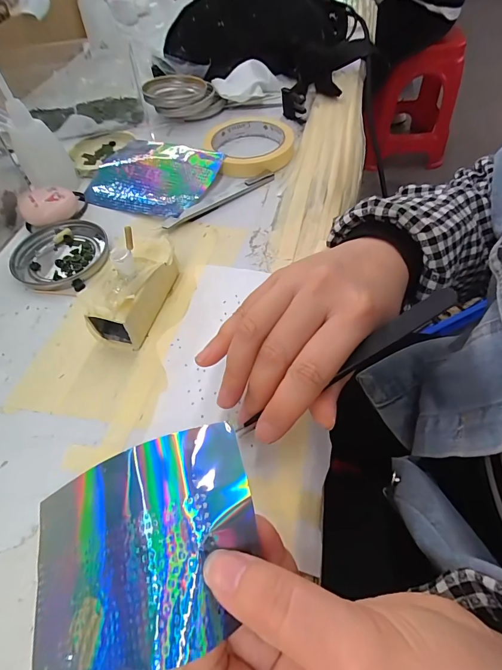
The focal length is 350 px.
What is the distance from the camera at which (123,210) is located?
34.1 centimetres

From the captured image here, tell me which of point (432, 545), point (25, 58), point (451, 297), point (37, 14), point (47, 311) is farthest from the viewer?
point (37, 14)

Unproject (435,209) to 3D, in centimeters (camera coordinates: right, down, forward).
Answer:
(12.6, -8.6, 23.9)

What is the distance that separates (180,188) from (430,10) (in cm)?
157.1

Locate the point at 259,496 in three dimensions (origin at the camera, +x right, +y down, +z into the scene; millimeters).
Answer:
(4, 87, 188)

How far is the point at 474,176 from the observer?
316 mm

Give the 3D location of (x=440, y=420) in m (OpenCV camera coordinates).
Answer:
(0.151, 0.068, 0.279)

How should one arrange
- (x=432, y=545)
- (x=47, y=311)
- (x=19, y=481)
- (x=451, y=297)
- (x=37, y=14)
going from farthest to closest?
(x=37, y=14), (x=47, y=311), (x=432, y=545), (x=19, y=481), (x=451, y=297)

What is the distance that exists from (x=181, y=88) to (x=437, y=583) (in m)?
0.56

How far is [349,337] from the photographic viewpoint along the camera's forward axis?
0.17 m

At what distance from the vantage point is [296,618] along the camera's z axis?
0.11 meters

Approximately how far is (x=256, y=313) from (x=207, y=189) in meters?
0.21

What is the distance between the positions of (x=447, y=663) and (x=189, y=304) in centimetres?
22.9

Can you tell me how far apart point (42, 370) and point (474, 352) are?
0.963 ft

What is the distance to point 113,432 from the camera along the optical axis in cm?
21.2

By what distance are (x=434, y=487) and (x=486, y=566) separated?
3.50 inches

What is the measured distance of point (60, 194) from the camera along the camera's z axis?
1.066 feet

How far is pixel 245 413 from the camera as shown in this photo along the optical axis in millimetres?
197

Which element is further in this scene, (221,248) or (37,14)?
(37,14)

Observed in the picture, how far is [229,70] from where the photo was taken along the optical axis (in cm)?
46.6

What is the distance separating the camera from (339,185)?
340 millimetres

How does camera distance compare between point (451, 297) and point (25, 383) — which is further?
point (25, 383)
